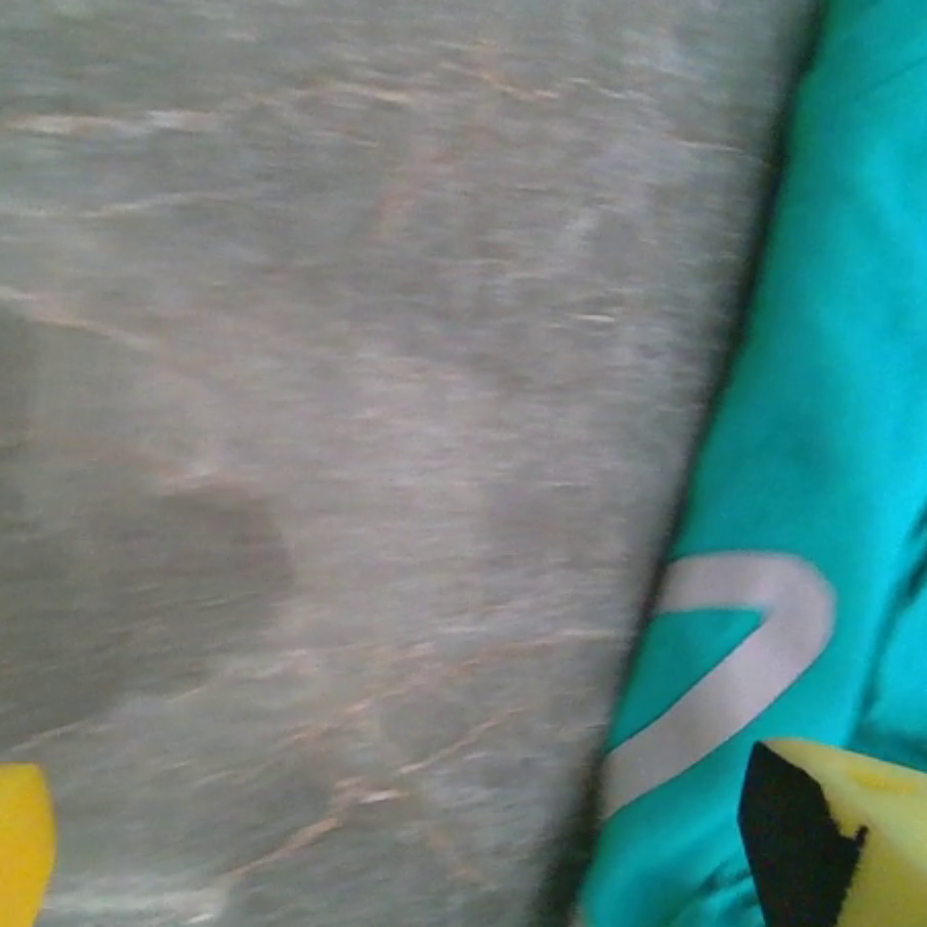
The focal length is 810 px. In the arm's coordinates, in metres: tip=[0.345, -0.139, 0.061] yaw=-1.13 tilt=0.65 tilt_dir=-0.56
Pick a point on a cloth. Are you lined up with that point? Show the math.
Cloth: at (858, 545)
Spot straight below the gripper: (240, 666)
Error right in the image: about 0.133 m
Error up in the image: about 0.009 m
Image right, in the arm's axes = (cos(yaw), sin(yaw)) = (cos(-1.13), sin(-1.13)) = (0.427, -0.904)
Image up, in the arm's axes = (-sin(yaw), cos(yaw)) = (0.904, 0.427)
Move = error right * image right + error up * image up = 0.133 * (0.427, -0.904) + 0.009 * (0.904, 0.427) = (0.065, -0.116) m
Goal = tip + move = (0.345, -0.139) + (0.065, -0.116) = (0.410, -0.255) m
Distance to move = sqrt(0.065^2 + (-0.116)^2) = 0.133 m
Lined up (within 0.02 m)? 0.133 >= 0.02, so no
